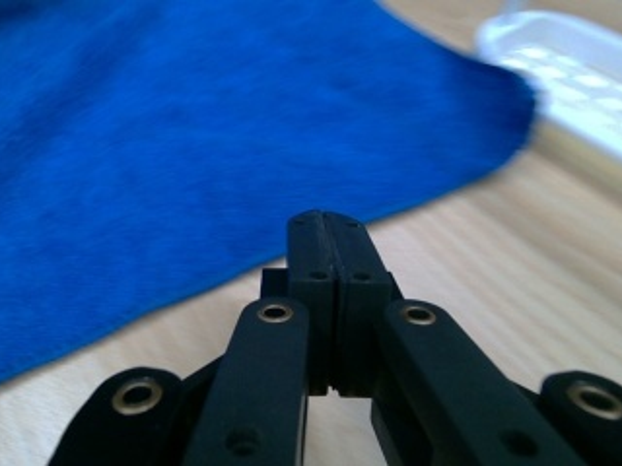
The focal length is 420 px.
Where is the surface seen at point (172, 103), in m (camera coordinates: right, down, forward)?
(-0.071, -0.066, 0.212)

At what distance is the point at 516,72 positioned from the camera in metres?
0.215

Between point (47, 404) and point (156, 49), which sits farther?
point (156, 49)

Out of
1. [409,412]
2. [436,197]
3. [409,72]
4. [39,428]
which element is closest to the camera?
[409,412]

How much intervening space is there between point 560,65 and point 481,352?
8.94 inches

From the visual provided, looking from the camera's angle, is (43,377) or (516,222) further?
(516,222)

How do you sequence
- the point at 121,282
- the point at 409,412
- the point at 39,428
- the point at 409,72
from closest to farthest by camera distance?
the point at 409,412 → the point at 39,428 → the point at 121,282 → the point at 409,72

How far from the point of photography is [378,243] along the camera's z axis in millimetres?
166

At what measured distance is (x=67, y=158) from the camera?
0.189 metres

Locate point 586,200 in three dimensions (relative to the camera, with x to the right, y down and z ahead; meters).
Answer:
(0.113, -0.013, 0.180)

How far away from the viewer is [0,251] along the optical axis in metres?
0.161

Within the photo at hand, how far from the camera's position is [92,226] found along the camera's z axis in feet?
0.557

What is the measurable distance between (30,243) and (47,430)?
7.6 cm

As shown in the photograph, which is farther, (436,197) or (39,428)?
(436,197)

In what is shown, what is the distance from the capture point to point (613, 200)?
18.1 centimetres

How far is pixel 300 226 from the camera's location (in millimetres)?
107

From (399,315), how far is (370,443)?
0.239ft

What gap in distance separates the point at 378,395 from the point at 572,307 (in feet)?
0.346

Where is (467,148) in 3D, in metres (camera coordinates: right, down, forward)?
(0.072, -0.039, 0.199)

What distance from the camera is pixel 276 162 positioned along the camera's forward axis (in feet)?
0.634

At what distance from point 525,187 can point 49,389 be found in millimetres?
197

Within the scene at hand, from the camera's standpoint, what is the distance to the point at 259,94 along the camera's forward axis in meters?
0.218

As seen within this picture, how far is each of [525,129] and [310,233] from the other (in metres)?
0.154
